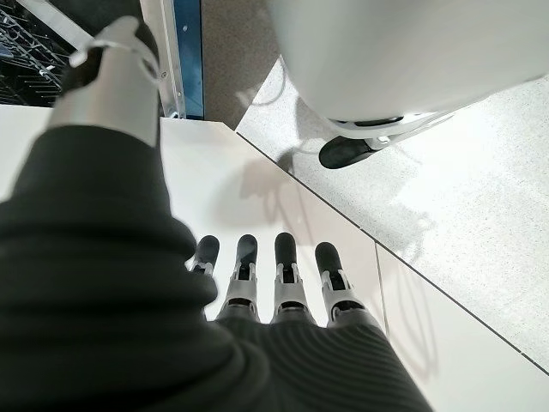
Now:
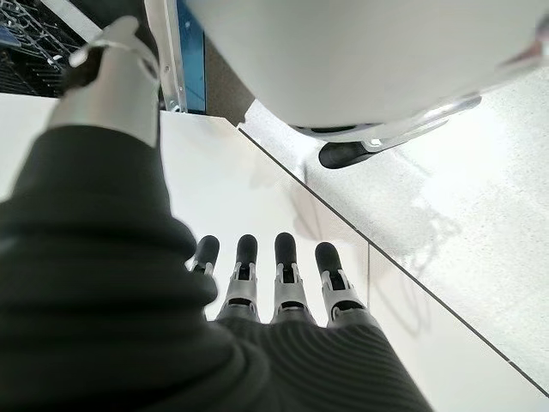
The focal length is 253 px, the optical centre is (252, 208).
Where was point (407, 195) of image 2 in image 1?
[409, 191]
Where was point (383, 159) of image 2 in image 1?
[384, 156]
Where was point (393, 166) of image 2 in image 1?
[394, 164]
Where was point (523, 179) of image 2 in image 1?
[524, 170]
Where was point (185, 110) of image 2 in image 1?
[184, 116]
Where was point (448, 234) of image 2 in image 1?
[452, 228]
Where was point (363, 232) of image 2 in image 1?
[367, 230]
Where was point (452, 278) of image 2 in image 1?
[459, 272]
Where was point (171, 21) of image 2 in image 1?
[168, 25]
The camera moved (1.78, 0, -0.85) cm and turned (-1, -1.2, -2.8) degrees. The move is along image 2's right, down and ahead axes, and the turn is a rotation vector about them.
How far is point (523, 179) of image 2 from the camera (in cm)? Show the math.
Match in image 1: (524, 170)
Lens distortion: too large to triangulate
Estimated depth ≈ 47.0 cm
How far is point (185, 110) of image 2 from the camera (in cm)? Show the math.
Match in image 1: (184, 116)
Lens distortion: small
Without the rotation = (184, 116) rotated by (1, 1.2, 2.8) degrees = (194, 108)
Parallax in x = 194 − 185 = 9 px, too small to triangulate
Estimated depth ≈ 48.9 cm
